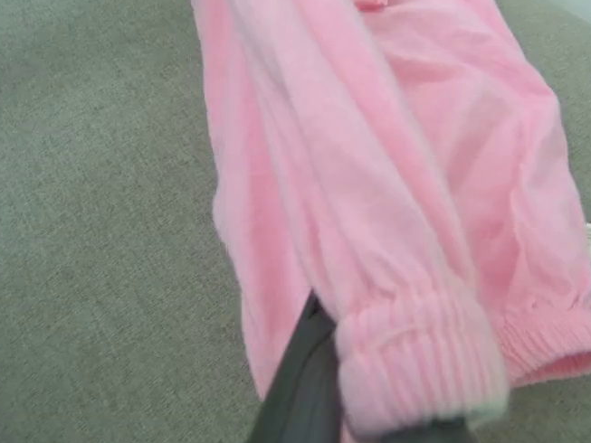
Q1. Check which of the surface at 33,61 and the surface at 214,333 is farther from the camera.
A1. the surface at 33,61

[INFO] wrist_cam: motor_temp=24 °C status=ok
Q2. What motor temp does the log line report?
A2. The log line reports a motor temperature of 24 °C.

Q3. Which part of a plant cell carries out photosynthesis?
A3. The chloroplast

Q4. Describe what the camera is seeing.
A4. A pink garment with ribbed cuffs is in front of a grey-green, carpet-like surface, with a dark gripper part at the bottom edge.

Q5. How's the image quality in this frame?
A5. It's a bit soft and blurry, but the lighting is bright enough to see the scene.

Q6. the garment at 473,101 further than 0.5 meters from cam
A6. no

Q7. Which is at less depth: the surface at 536,126 or the surface at 579,234?
A7. the surface at 579,234

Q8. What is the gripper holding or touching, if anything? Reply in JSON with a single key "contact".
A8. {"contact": "pink garment"}

Q9. What distance separates the surface at 589,14 from the camera?
A9. approx. 0.437 meters

